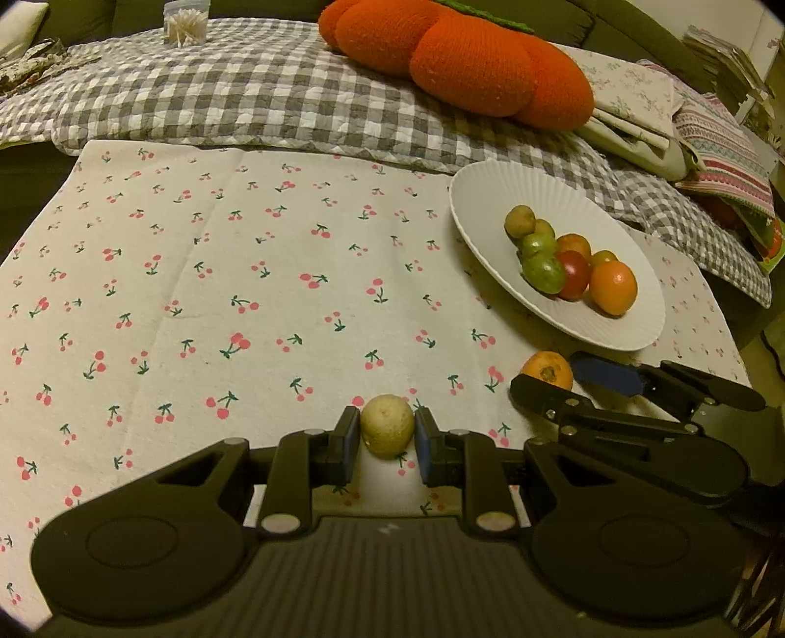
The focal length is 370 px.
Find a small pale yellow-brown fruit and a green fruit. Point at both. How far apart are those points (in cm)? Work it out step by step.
Small pale yellow-brown fruit: at (385, 419), depth ≈ 14.7 cm
Green fruit: at (543, 271), depth ≈ 24.3 cm
Gap across the image ≈ 13.8 cm
Depth gap = 24.3 - 14.7 = 9.6 cm
Straight-line distance = √(gap across the image² + depth gap²) = √(13.8² + 9.6²) = 16.8 cm
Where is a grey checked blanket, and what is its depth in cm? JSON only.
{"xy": [265, 83], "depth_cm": 28.9}
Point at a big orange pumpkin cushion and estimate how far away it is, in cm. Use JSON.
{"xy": [484, 67], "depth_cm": 27.4}
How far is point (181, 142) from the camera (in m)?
0.28
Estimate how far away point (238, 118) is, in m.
0.28
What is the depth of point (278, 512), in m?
0.06
